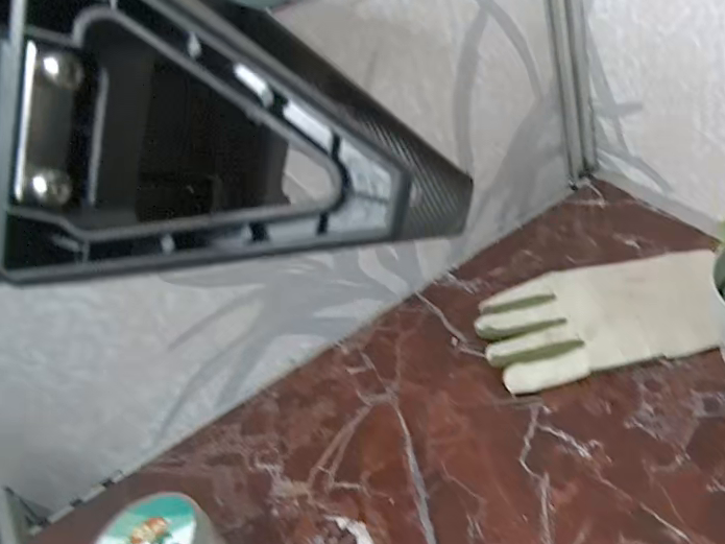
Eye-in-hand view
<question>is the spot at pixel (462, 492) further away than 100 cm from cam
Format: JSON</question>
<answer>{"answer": false}</answer>
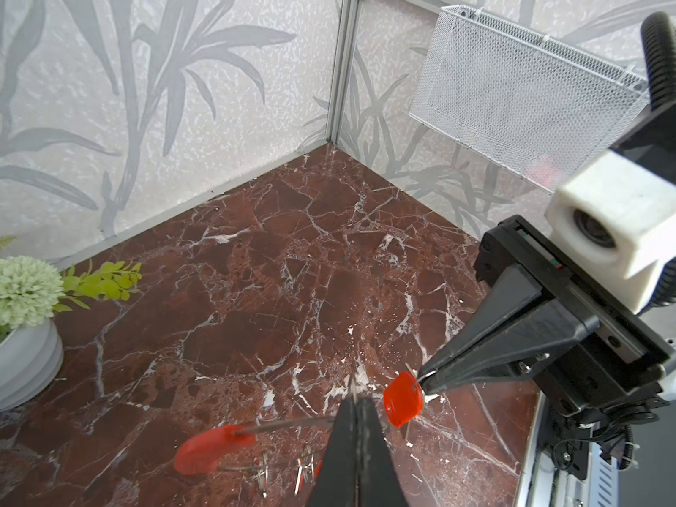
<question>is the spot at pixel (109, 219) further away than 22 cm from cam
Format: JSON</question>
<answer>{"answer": true}</answer>
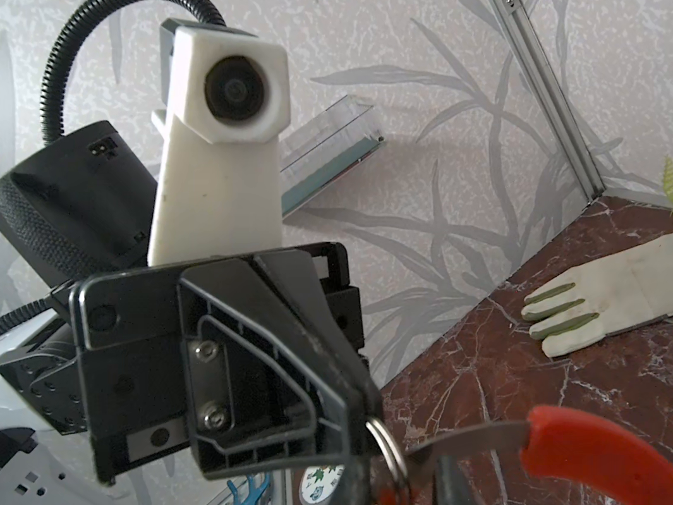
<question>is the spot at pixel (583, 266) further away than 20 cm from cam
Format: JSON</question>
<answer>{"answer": true}</answer>
